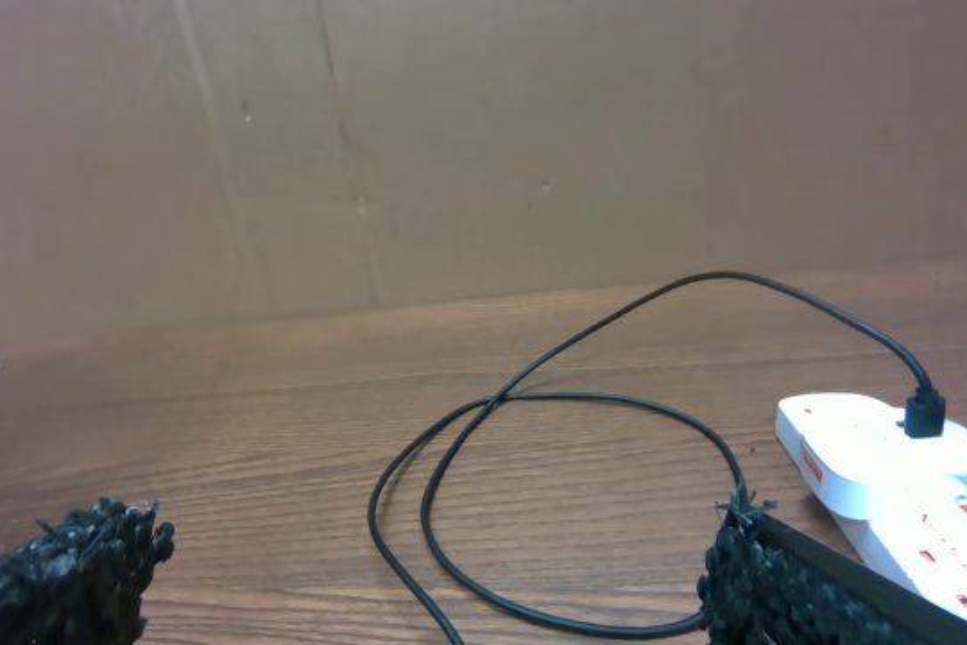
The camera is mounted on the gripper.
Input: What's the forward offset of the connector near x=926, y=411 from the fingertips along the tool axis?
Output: 0.153 metres
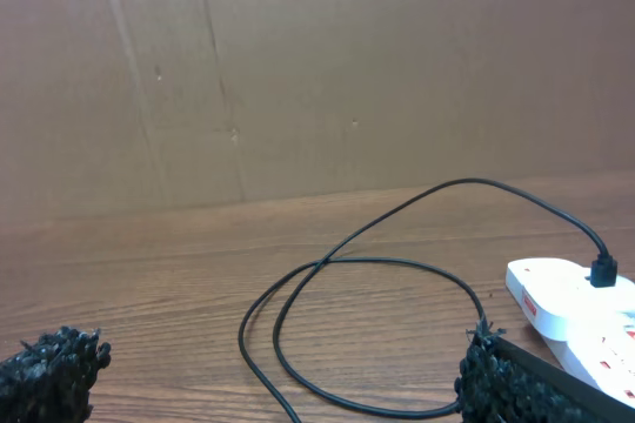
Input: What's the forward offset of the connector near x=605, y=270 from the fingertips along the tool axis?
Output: 0.153 metres
